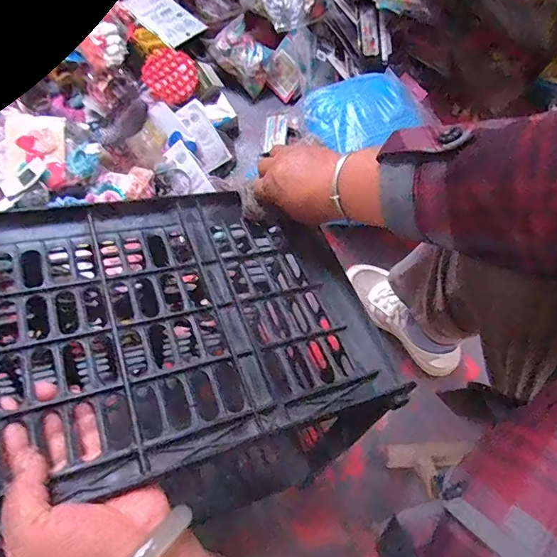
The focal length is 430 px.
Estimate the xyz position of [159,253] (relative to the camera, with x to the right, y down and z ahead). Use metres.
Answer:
(-0.116, -0.025, 0.430)

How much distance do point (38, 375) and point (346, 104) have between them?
593mm

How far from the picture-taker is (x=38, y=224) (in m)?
0.417

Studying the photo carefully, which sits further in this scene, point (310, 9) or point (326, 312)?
point (310, 9)

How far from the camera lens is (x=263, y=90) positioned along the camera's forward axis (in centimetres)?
90.8

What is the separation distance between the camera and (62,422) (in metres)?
0.320

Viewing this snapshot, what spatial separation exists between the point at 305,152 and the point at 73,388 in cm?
28.5

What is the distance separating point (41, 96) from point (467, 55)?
0.927 metres

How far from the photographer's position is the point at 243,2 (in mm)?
887

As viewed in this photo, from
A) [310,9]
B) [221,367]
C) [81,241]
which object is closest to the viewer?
[221,367]

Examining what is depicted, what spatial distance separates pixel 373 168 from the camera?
0.348m

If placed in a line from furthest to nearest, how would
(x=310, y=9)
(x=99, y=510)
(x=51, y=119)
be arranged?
1. (x=51, y=119)
2. (x=310, y=9)
3. (x=99, y=510)

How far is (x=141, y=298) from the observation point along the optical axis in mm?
393

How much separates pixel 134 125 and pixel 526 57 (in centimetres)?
86.3

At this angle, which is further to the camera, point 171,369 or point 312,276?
point 312,276

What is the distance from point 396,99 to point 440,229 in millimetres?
459

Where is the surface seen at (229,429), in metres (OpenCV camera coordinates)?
(-0.038, 0.117, 0.335)

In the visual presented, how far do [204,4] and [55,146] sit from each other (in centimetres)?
43.4

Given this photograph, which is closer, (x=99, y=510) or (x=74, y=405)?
(x=99, y=510)

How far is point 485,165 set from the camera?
0.289 metres

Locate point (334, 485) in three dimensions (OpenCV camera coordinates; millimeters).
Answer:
(94, 347, 718)

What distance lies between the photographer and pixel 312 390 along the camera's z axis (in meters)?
0.371

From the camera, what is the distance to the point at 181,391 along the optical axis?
348mm
